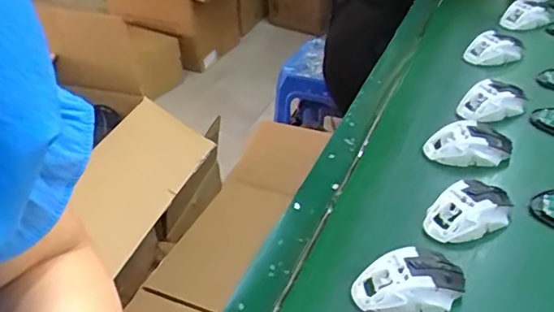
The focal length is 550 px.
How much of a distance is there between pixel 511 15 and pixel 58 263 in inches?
39.94

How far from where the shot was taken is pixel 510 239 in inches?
25.00

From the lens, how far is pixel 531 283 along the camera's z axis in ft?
1.93

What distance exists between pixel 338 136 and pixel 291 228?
197 millimetres

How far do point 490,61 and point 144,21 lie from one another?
1632 millimetres

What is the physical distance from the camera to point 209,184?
1.51 metres

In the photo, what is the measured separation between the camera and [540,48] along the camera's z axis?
3.158 feet

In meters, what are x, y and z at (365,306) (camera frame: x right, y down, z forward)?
(0.090, 0.154, 0.560)

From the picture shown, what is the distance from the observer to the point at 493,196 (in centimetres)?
64.0

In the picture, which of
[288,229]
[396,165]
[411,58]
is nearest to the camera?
[288,229]

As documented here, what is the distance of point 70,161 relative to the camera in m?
0.27

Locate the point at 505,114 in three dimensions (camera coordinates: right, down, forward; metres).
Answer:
(0.336, -0.060, 0.805)

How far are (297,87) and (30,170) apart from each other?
1312mm

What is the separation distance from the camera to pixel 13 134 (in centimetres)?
19.7

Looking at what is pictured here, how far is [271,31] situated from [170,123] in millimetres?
1412

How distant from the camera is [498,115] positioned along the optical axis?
804mm

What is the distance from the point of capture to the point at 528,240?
0.63 m

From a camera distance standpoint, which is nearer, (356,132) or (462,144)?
(462,144)

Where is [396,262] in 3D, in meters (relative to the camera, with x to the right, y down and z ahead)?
(0.124, 0.111, 0.566)

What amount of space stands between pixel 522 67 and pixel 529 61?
0.061 feet

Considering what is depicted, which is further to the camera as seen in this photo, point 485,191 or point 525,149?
point 525,149

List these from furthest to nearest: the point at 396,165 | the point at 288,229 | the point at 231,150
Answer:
1. the point at 231,150
2. the point at 396,165
3. the point at 288,229

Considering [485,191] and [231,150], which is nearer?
[485,191]
